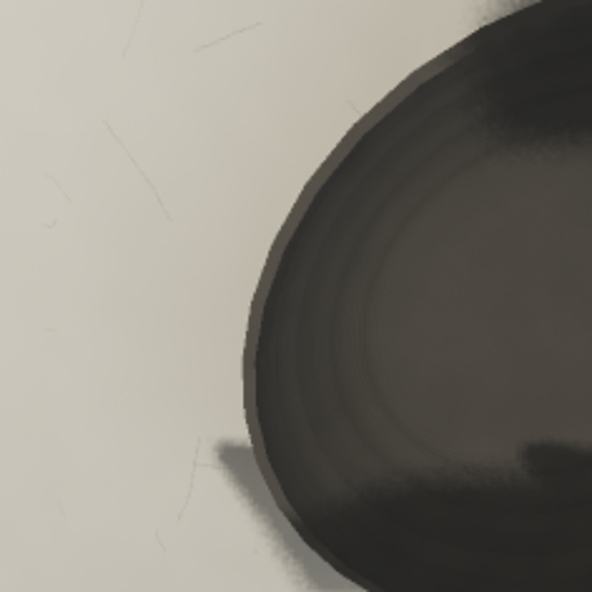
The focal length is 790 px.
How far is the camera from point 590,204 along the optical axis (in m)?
0.21

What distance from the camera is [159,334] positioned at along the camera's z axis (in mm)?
217

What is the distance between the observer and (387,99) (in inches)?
6.36

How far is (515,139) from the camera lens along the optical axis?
0.648 feet

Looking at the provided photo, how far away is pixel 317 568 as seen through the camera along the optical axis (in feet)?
0.83

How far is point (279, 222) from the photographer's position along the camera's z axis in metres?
0.21

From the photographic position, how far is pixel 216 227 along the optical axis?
0.21 m
